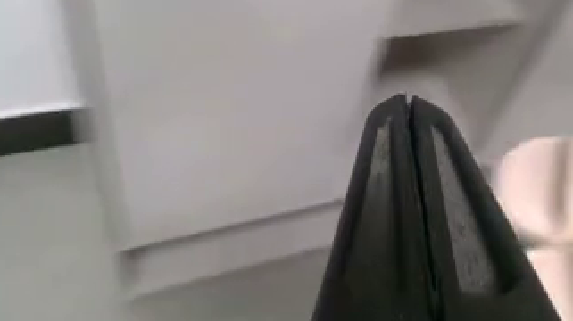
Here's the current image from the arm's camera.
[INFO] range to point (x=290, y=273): 68 centimeters
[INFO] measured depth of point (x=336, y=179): 58 centimeters
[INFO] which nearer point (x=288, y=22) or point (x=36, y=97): point (x=288, y=22)
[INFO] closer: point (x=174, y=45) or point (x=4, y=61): point (x=174, y=45)
